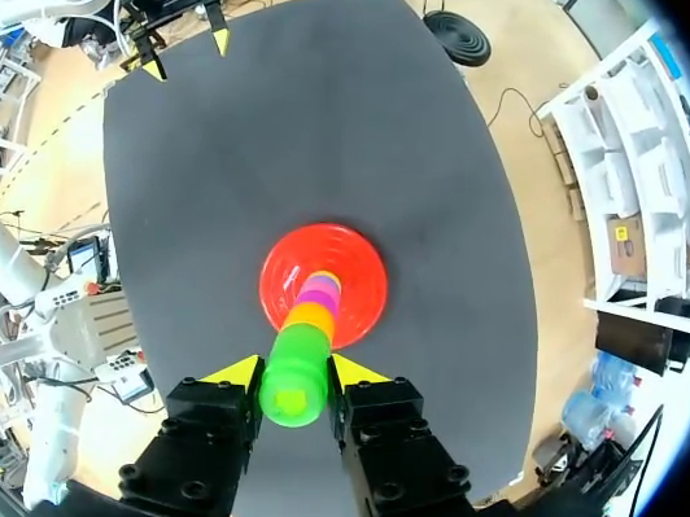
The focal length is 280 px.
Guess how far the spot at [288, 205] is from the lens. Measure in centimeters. Roughly 37.0 cm from the viewpoint.
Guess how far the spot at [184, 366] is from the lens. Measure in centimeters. Roughly 37.0 cm from the viewpoint.
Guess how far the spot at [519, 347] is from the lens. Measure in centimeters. Roughly 37.7 cm from the viewpoint.
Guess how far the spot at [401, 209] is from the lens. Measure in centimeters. Roughly 37.2 cm from the viewpoint.
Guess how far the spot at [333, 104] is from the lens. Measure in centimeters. Roughly 36.8 cm from the viewpoint.
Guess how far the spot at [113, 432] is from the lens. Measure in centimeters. Roughly 111.3 cm from the viewpoint.
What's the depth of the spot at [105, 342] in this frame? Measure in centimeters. Maybe 43.4 cm.
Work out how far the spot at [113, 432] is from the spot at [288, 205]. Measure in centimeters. I'd say 214.8 cm.
